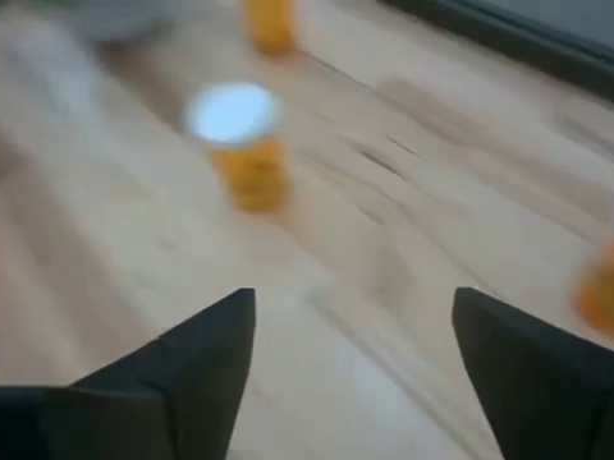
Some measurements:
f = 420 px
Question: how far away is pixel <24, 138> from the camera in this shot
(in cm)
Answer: The camera is 33.7 centimeters from pixel <24, 138>.

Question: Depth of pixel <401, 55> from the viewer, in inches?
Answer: 13.2 inches from the camera.

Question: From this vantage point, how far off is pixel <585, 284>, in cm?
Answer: 20.5 centimeters.

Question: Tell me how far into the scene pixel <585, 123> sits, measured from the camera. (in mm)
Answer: Close to 272 millimeters.

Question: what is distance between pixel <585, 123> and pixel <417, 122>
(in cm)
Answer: It's about 11.0 centimeters.

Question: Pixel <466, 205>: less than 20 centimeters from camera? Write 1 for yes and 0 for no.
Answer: 0

